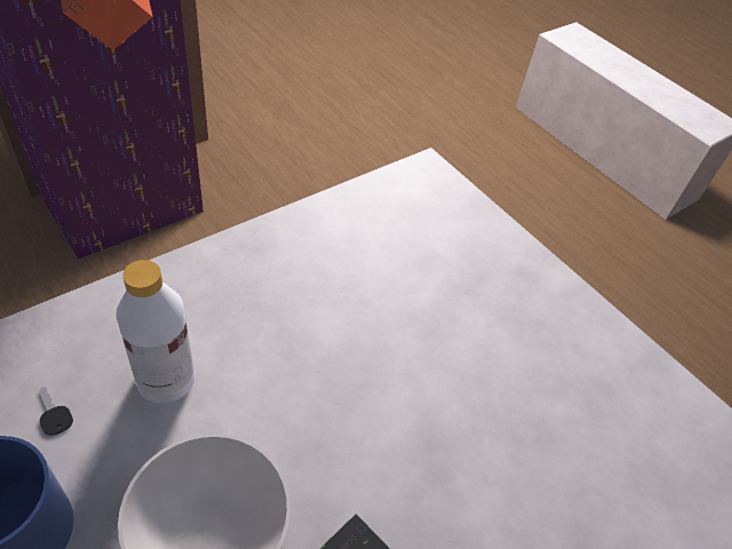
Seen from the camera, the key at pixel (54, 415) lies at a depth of 614 mm.
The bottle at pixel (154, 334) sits 556 mm from the camera.
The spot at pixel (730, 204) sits 2325 mm from the camera.
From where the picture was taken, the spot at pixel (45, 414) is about 614 mm away.
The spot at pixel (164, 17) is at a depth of 1515 mm.
